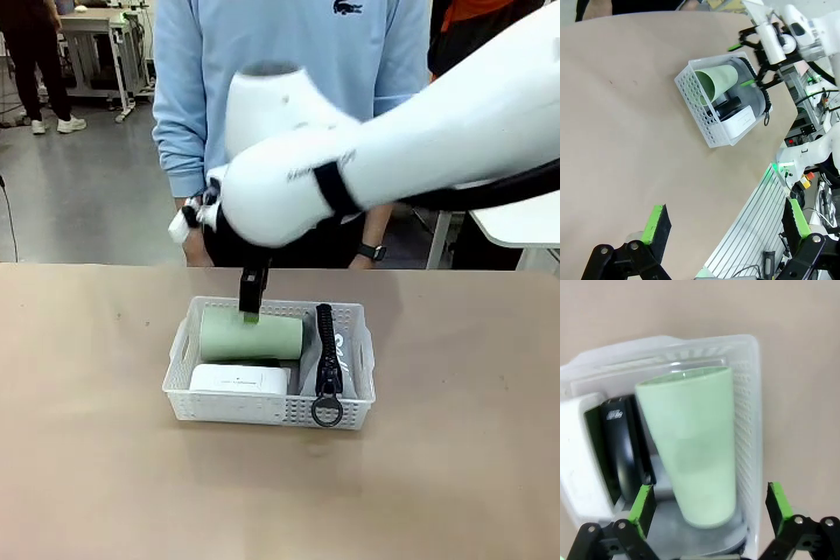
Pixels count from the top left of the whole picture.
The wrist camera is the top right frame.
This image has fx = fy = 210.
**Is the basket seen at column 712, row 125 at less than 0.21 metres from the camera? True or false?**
false

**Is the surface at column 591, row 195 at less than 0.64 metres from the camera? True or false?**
true

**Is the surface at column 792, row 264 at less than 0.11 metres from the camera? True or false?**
true

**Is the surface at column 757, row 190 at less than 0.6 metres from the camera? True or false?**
false

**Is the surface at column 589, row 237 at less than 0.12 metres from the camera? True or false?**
false

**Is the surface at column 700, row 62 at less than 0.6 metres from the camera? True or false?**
true

